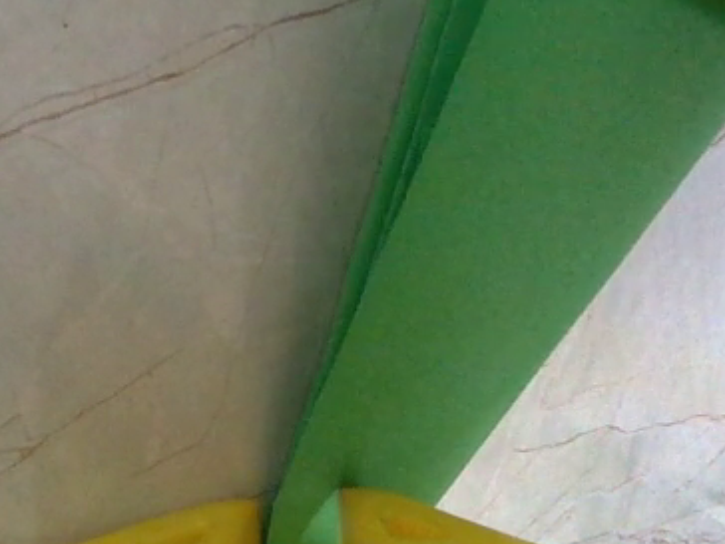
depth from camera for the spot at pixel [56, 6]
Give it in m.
~0.06 m.

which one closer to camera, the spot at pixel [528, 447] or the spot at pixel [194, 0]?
The spot at pixel [194, 0].

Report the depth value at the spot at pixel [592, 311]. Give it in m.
~0.13 m.

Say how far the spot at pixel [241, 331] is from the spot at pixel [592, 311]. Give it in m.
~0.07 m.

